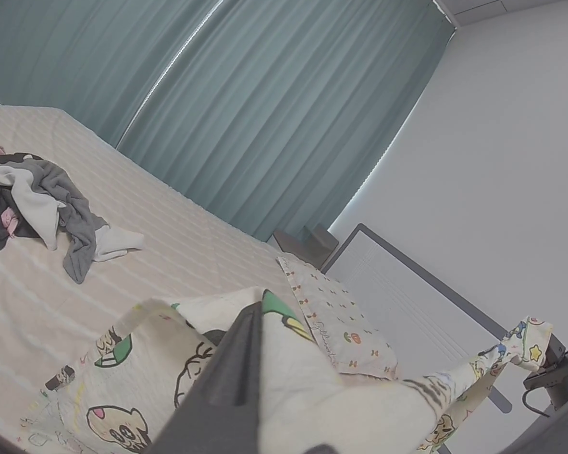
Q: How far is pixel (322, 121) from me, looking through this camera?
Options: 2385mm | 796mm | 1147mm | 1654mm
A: 1654mm
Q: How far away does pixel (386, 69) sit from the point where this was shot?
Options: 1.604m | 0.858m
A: 1.604m
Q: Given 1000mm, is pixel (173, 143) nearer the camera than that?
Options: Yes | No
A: No
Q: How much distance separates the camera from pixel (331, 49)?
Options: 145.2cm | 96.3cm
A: 145.2cm
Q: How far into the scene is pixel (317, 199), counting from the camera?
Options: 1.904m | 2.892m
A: 1.904m
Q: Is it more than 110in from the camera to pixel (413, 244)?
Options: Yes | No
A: No
